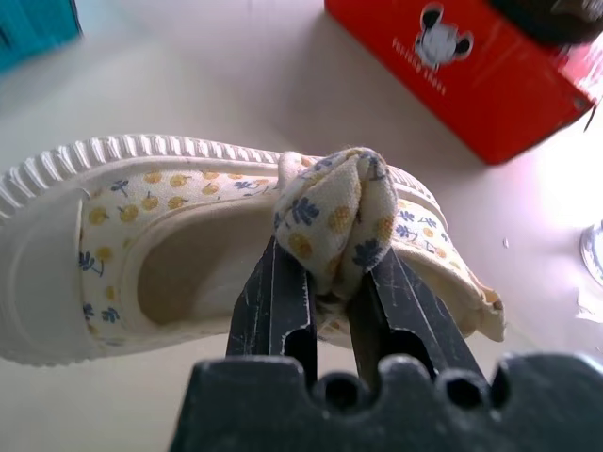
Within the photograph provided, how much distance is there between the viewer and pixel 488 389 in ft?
0.186

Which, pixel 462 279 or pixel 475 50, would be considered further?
pixel 475 50

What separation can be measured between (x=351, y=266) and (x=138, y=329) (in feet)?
0.275

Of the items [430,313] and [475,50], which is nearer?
[430,313]

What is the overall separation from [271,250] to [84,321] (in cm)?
7.8

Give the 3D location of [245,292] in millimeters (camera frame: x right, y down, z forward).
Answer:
(-10, 13, 72)

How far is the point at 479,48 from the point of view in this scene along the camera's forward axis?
27.0 centimetres

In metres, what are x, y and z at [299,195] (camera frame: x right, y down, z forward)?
(0.001, -0.006, 0.075)

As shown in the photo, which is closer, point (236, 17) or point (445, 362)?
point (445, 362)

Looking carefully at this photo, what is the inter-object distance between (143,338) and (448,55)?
29.3 centimetres

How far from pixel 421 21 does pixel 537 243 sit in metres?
0.196

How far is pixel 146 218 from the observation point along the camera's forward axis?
10.8 centimetres

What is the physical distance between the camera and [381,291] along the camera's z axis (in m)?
0.070

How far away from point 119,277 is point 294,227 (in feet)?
0.214

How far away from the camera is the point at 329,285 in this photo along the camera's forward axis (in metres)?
0.076

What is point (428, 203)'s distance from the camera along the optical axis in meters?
0.133

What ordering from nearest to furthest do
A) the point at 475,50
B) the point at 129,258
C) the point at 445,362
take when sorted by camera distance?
the point at 445,362 < the point at 129,258 < the point at 475,50

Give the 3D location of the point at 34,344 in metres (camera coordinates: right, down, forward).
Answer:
(-0.086, 0.039, 0.120)

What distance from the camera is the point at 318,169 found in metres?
0.078

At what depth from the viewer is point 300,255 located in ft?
0.241

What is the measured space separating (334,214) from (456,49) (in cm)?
27.5

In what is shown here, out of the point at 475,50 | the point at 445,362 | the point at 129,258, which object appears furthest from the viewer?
the point at 475,50

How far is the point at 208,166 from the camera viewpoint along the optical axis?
4.75 inches
